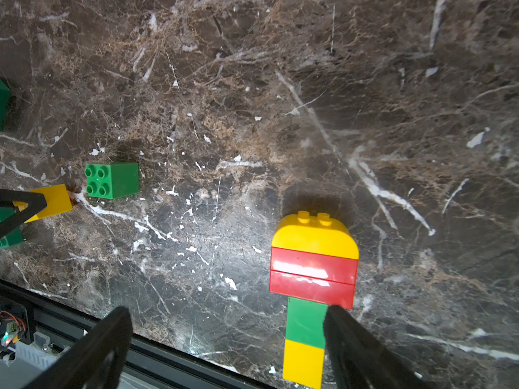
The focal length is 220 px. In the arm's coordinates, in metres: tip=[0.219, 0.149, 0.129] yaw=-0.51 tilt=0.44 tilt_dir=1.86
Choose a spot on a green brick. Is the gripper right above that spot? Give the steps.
Green brick: at (111, 180)
Going straight down, the gripper lands at: (270, 229)
Gap right in the image ≈ -0.149 m
Gap up in the image ≈ 0.043 m
Image right, in the arm's axes = (cos(yaw), sin(yaw)) = (cos(-0.51), sin(-0.51)) = (0.873, -0.488)
Image up, in the arm's axes = (-sin(yaw), cos(yaw)) = (0.488, 0.873)
Move = gap right × image right + gap up × image up = -0.149 × (0.873, -0.488) + 0.043 × (0.488, 0.873) = (-0.109, 0.110) m
Target = tip + move = (0.219, 0.149) + (-0.109, 0.110) = (0.110, 0.259) m
Length of the move = √((-0.109)² + 0.110²) = 0.155 m
Lined up (within 0.02 m)? 0.155 ≥ 0.02, so no
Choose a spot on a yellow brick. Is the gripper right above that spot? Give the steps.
Yellow brick: at (303, 358)
Going straight down, the gripper lands at: (270, 229)
Gap right in the image ≈ 0.036 m
Gap up in the image ≈ -0.095 m
Image right, in the arm's axes = (cos(yaw), sin(yaw)) = (cos(-0.51), sin(-0.51)) = (0.873, -0.488)
Image up, in the arm's axes = (-sin(yaw), cos(yaw)) = (0.488, 0.873)
Move = gap right × image right + gap up × image up = 0.036 × (0.873, -0.488) + (-0.095) × (0.488, 0.873) = (-0.015, -0.101) m
Target = tip + move = (0.219, 0.149) + (-0.015, -0.101) = (0.204, 0.048) m
Length of the move = √((-0.015)² + (-0.101)²) = 0.102 m
Lined up (within 0.02 m)? 0.102 ≥ 0.02, so no
